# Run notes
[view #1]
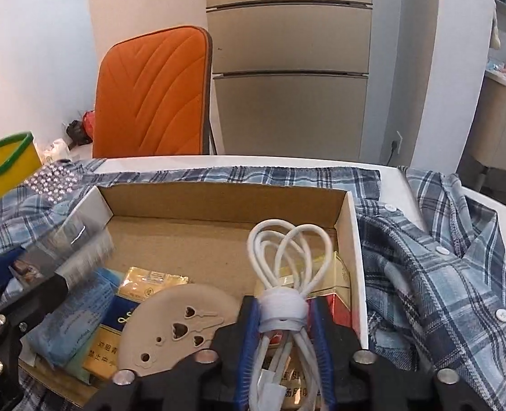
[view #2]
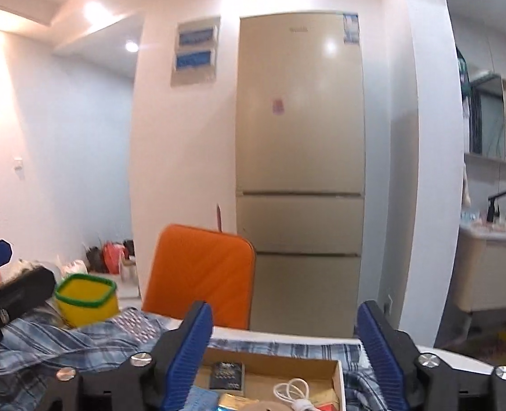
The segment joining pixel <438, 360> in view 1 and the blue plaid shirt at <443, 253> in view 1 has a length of 9 cm.
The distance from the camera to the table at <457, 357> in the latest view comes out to 35 cm.
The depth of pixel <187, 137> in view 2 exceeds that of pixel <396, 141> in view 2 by 36 cm.
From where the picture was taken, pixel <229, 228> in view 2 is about 169 cm away.
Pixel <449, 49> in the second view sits 92 cm from the camera.
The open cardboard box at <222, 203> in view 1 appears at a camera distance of 24 cm.
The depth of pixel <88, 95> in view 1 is 257 cm.
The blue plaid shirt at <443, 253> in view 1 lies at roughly 17 cm from the camera.
